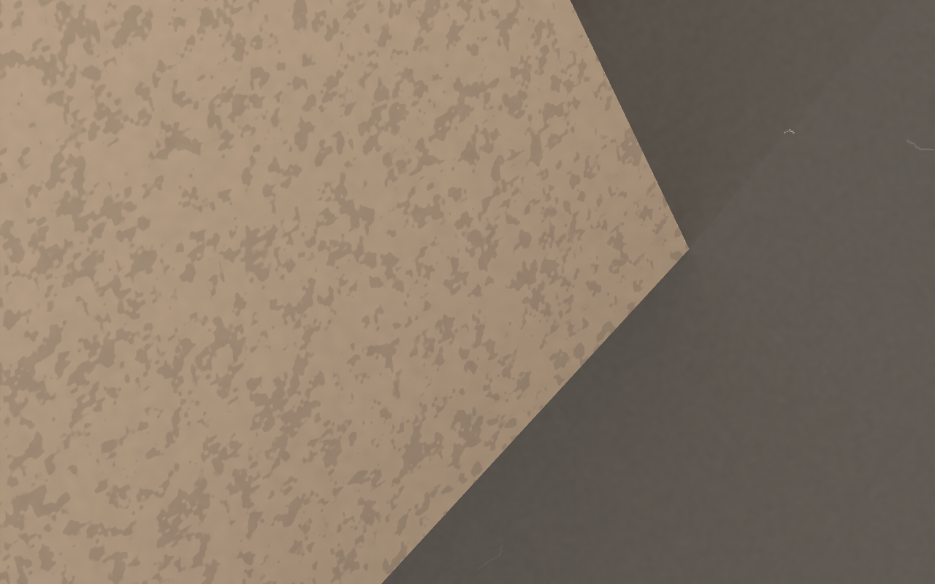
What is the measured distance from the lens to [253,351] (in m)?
0.464

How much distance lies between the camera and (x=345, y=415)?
48.3cm

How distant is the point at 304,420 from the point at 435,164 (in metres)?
0.050

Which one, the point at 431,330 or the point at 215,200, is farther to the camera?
the point at 431,330

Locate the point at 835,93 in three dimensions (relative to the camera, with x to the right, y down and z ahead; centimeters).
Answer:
(7.4, -4.0, 54.8)

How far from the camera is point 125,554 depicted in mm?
458

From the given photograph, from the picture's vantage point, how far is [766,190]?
535mm

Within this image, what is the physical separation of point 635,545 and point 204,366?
84 mm

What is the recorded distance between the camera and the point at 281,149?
456 millimetres

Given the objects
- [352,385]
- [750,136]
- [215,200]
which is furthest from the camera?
[750,136]

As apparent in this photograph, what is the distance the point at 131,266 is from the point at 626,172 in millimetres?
112

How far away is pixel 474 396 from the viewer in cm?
50.3

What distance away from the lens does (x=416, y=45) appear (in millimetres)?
470

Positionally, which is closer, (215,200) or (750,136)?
(215,200)

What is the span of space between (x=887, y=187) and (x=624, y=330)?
0.187ft

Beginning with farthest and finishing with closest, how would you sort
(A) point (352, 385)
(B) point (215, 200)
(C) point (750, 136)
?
1. (C) point (750, 136)
2. (A) point (352, 385)
3. (B) point (215, 200)

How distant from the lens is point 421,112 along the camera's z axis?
47.5cm

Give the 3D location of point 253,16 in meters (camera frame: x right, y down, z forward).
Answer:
(-0.035, -0.045, 0.444)

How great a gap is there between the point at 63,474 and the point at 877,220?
0.546 ft

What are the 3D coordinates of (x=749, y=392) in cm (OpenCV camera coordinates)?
(5.1, 1.8, 49.8)

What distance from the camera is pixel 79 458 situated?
446 millimetres
